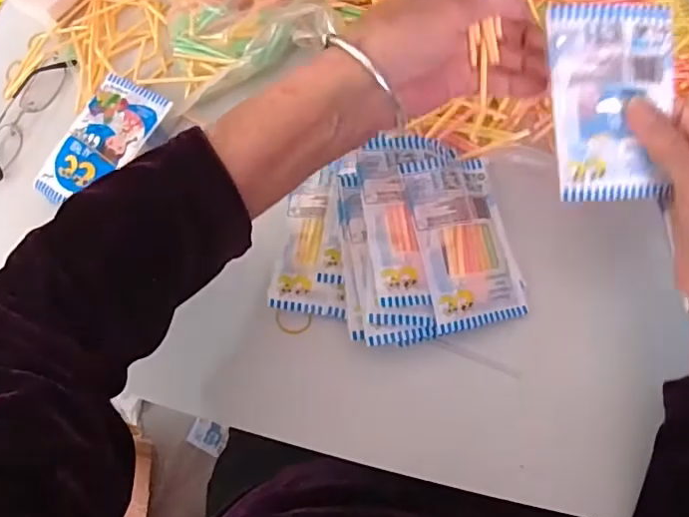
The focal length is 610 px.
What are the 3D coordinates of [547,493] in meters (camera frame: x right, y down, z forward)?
(0.127, 0.144, 0.346)

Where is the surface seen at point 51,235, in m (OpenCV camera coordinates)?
(-0.145, -0.015, 0.280)

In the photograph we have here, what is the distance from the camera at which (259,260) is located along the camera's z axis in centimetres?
40.7

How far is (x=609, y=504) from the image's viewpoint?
0.339m

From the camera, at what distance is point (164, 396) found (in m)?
0.388

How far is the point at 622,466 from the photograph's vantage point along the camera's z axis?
0.349m

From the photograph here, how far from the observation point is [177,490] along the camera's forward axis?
102.1cm

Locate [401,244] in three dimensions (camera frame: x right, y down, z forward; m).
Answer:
(0.033, -0.008, 0.355)

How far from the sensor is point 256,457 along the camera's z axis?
0.557 meters

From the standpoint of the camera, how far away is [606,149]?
30.6cm

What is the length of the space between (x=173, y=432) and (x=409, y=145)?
33.07 inches

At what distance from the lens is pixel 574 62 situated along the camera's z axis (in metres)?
0.292

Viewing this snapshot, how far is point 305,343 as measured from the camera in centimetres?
39.0

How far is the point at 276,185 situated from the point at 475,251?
0.134m
